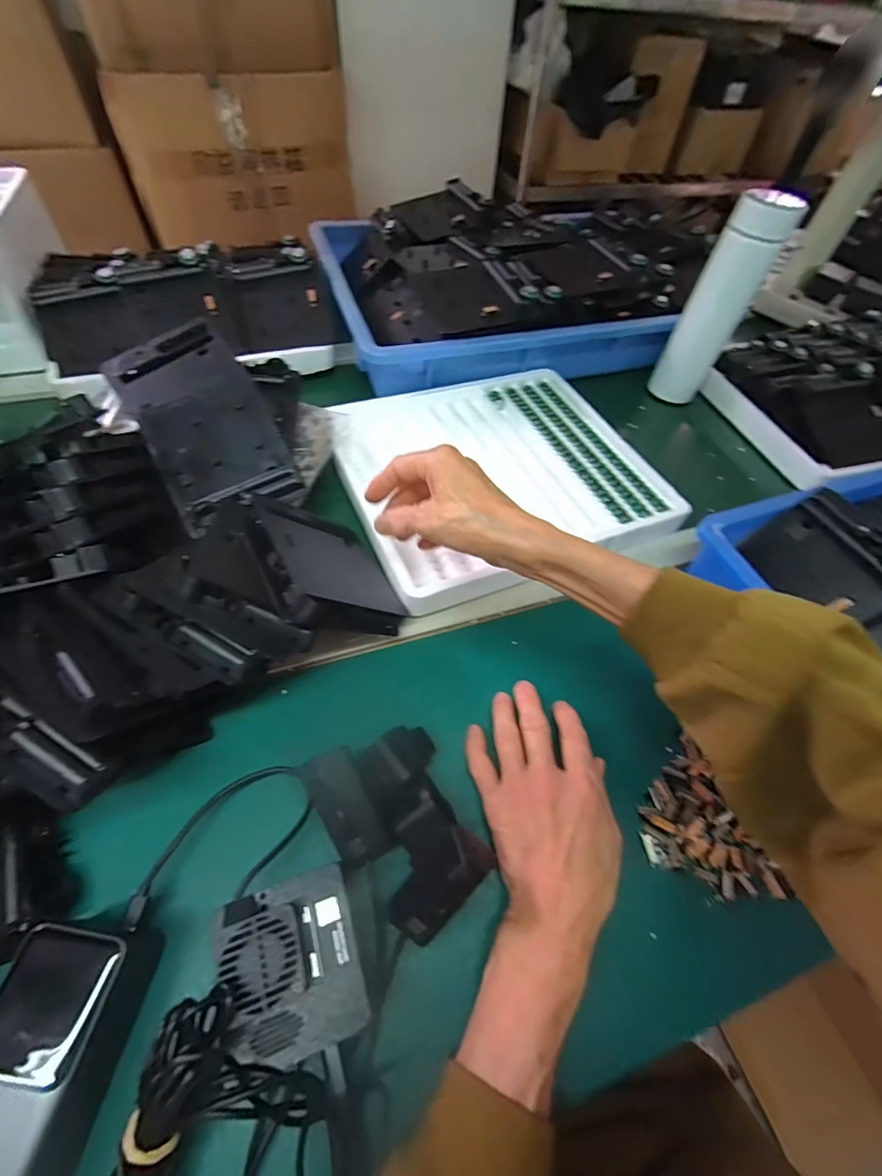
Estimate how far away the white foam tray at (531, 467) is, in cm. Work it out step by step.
Edge pixels: (384, 573), (677, 490)
Actual span ~ 33.6 cm
Span in pixels = sqrt((677 - 384)**2 + (573 - 490)**2) = 305 px
Focal length ~ 460 px
Distance from the camera = focal length * actual span / span in pixels = 460 * 33.6 / 305 = 50.7 cm
